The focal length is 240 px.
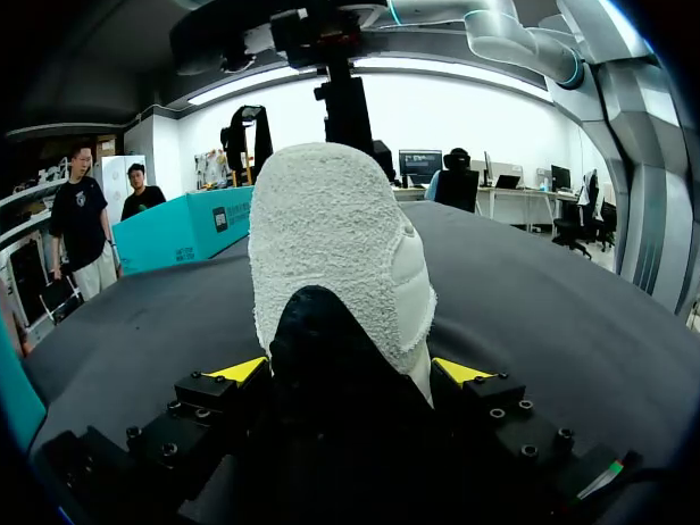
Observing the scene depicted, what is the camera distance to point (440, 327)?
0.161 metres

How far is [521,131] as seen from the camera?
8.926ft

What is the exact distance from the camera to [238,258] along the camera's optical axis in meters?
0.401

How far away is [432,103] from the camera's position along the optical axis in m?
2.710

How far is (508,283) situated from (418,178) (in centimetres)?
307.0

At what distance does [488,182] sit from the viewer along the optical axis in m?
2.813

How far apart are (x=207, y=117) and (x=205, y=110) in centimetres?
15.0

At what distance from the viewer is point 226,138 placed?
7.040ft

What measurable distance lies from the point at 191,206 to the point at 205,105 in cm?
381.0

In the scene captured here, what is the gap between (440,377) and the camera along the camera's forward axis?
0.088m

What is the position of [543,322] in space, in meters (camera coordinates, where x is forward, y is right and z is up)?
(0.140, 0.153, -0.045)

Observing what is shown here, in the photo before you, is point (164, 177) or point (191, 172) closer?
point (164, 177)

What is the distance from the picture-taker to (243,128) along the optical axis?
2036 millimetres

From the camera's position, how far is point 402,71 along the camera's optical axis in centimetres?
254.3

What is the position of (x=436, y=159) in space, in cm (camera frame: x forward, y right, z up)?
(288.6, 116.7, 139.9)

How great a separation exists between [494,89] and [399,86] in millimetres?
1644

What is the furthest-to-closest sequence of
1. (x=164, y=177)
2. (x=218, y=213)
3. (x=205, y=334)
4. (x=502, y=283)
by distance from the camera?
(x=164, y=177) → (x=218, y=213) → (x=502, y=283) → (x=205, y=334)

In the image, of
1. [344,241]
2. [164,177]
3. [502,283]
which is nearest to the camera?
[344,241]

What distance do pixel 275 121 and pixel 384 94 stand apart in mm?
1540

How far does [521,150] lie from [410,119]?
6.276 ft

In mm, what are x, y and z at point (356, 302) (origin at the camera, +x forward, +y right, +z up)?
(78, 2, -13)

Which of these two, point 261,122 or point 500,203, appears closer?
point 261,122

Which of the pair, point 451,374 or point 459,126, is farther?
point 459,126
